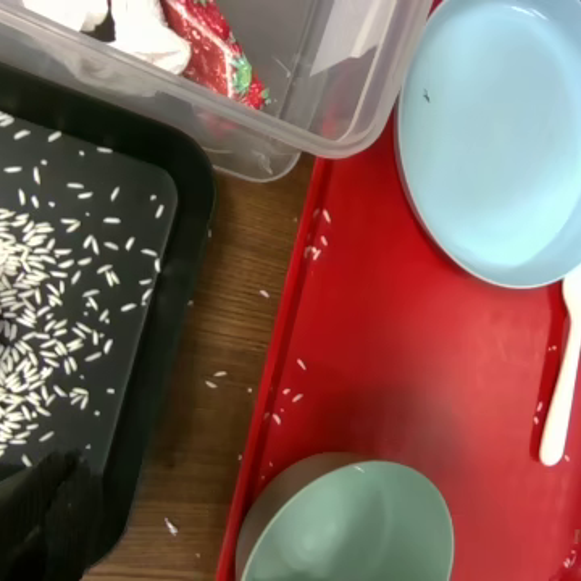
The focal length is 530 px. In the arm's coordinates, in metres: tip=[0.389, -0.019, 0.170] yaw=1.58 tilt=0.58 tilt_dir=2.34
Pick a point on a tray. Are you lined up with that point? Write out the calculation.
Tray: pixel (415, 352)
Spot straight below the gripper: (190, 336)
Gap right in the picture ≈ 0.130 m
Gap up in the picture ≈ -0.016 m
Picture right, in the arm's axes = (cos(yaw), sin(yaw)) = (cos(1.58), sin(1.58)) = (-0.009, 1.000)
Picture up, in the arm's axes = (-sin(yaw), cos(yaw)) = (-1.000, -0.009)
Move = gap right × picture right + gap up × picture up = 0.130 × (-0.009, 1.000) + (-0.016) × (-1.000, -0.009) = (0.015, 0.130) m
Goal = tip + move = (0.389, -0.019) + (0.015, 0.130) = (0.404, 0.111) m
Distance to move = √(0.015² + 0.130²) = 0.131 m
Lined up (within 0.02 m)? 0.131 ≥ 0.02, so no
